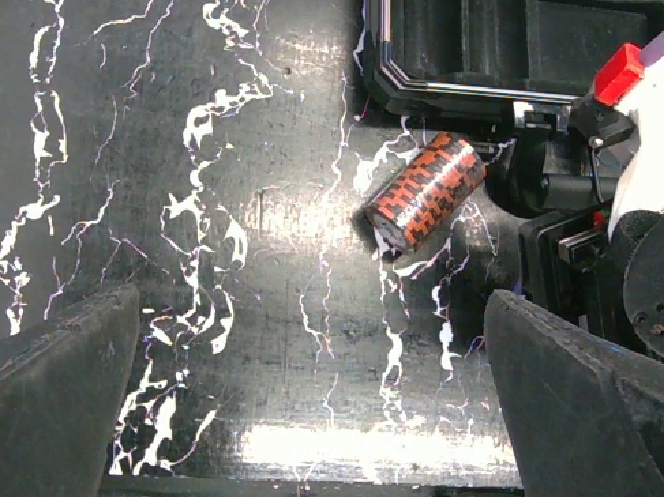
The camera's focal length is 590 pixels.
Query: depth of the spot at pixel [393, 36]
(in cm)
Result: In this image, the depth of the spot at pixel [393, 36] is roughly 34.0 cm.
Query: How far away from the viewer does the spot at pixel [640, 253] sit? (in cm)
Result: The depth of the spot at pixel [640, 253] is 18.0 cm.
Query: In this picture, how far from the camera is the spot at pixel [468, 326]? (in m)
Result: Measured from the camera, the spot at pixel [468, 326] is 0.372 m away.
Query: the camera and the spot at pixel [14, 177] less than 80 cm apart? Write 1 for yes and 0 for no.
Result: 1
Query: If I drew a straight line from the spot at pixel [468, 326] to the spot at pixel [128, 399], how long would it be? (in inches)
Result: A straight line from the spot at pixel [468, 326] to the spot at pixel [128, 399] would be 8.1 in long.
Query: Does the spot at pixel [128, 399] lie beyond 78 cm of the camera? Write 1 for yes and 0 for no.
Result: 0
